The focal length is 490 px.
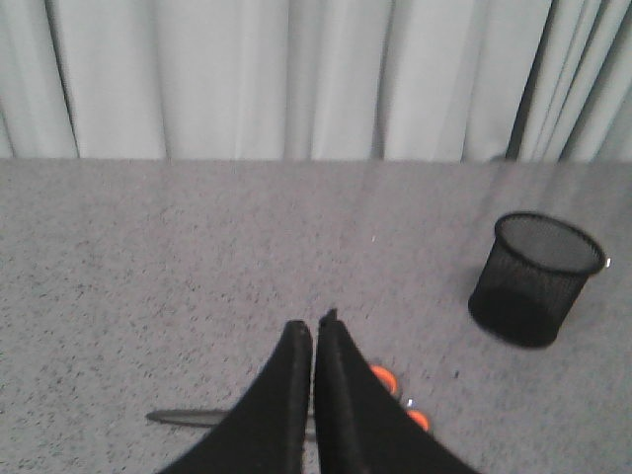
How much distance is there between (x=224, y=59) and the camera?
58.5 cm

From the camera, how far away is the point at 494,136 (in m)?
0.793

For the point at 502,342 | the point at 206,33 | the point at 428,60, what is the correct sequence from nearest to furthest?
1. the point at 502,342
2. the point at 206,33
3. the point at 428,60

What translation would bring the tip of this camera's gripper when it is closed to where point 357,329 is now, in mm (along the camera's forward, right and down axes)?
(319, 37, 67)

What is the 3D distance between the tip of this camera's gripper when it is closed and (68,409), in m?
0.299

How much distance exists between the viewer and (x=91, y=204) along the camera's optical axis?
536mm

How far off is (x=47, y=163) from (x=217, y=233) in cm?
24.1

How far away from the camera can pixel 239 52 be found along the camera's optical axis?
0.579 meters

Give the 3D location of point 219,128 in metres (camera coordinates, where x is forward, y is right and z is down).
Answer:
(0.639, -0.127, -0.116)

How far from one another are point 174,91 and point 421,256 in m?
0.361

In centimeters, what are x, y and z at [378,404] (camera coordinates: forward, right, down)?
(7.8, 1.0, 3.0)

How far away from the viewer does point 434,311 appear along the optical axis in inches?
18.37

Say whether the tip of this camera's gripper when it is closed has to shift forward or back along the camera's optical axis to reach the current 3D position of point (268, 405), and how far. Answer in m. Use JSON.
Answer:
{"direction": "back", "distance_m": 0.040}

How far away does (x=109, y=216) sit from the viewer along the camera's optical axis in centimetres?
52.2

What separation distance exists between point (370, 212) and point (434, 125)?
195 mm

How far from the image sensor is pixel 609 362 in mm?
439

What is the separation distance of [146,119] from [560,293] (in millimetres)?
491

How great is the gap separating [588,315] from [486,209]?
0.190 metres

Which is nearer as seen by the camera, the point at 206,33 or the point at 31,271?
the point at 31,271

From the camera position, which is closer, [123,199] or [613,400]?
[613,400]

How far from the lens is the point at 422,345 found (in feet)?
1.408

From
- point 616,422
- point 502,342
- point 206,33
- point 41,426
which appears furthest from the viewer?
point 206,33

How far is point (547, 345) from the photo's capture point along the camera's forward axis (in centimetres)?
44.3

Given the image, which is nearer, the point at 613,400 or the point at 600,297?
the point at 613,400

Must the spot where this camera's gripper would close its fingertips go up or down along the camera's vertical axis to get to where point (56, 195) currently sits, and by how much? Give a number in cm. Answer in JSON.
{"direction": "up", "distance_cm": 5.8}

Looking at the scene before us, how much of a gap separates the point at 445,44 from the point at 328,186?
237 millimetres

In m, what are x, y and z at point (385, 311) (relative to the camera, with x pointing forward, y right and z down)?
(0.458, 0.065, 0.088)
